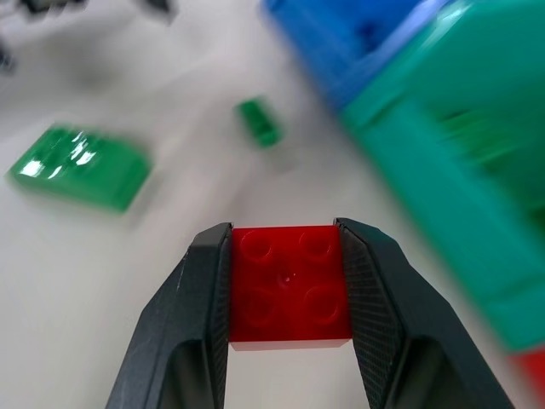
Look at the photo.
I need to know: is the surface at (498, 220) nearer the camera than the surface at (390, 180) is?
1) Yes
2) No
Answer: 1
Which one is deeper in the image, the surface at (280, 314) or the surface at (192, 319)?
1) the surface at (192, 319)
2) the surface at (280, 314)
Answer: 2
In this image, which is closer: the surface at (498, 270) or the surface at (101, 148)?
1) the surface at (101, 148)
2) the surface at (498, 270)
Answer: 2
